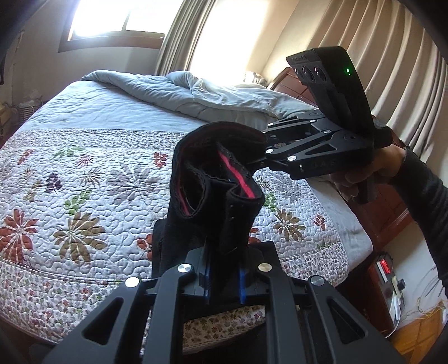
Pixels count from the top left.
For the log: distance between the surface at 123,100 and the bed seen at 92,173? Answer: Roughly 29.0 in.
I want the depth gap: how far behind the bed seen at 92,173 is the surface at 123,100? Answer: Roughly 17.7 in.
Let me know the depth of the surface at 117,250. Answer: Roughly 11.9 in.
Give me the depth of the surface at 102,188. Answer: Roughly 15.4 in.
closest to cam between the surface at 193,78 and the surface at 196,313? Answer: The surface at 196,313.
does the camera sit more than 5.8 in from the surface at 223,311 Answer: Yes.
